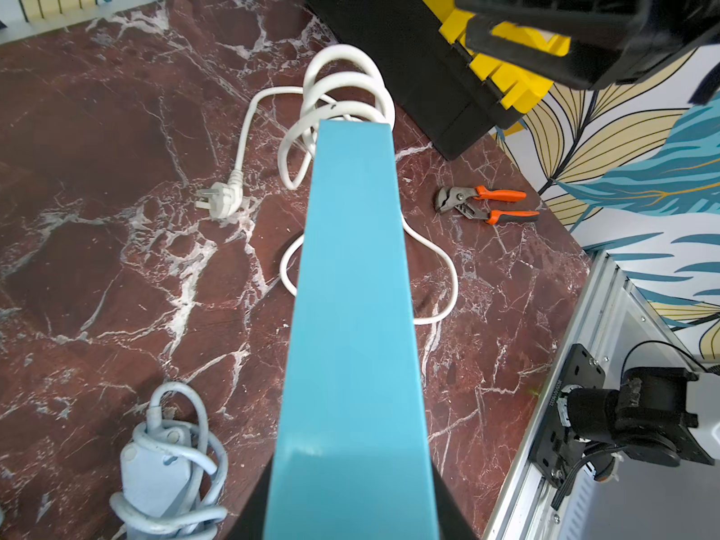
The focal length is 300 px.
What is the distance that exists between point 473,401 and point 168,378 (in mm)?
354

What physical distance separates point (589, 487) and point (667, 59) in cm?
51.4

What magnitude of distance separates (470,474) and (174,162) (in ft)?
1.576

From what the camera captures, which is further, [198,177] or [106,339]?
[198,177]

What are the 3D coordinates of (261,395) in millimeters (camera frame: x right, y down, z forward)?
(-99, 117, 299)

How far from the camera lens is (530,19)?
5.54 inches

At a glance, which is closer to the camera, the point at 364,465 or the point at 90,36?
the point at 364,465

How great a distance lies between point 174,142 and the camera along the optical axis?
326 millimetres

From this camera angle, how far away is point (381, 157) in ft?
0.382

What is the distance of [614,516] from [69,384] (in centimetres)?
67.9

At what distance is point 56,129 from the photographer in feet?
0.928

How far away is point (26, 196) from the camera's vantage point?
26.0cm

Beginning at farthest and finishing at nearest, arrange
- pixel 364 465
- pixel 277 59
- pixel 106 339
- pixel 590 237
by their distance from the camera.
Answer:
pixel 590 237
pixel 277 59
pixel 106 339
pixel 364 465

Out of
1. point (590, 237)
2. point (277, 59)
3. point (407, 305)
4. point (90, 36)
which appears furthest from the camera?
point (590, 237)

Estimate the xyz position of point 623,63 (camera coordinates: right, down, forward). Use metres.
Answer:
(0.127, -0.093, 0.150)

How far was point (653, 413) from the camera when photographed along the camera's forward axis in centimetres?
33.4

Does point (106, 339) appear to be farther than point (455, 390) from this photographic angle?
No

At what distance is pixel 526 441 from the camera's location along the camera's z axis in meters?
0.418

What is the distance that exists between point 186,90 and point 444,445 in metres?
0.500

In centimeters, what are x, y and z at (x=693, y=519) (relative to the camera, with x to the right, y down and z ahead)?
(53.5, 37.5, 50.6)

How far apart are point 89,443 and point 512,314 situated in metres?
0.512

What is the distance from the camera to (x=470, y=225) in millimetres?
483

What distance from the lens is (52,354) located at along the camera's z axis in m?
0.242
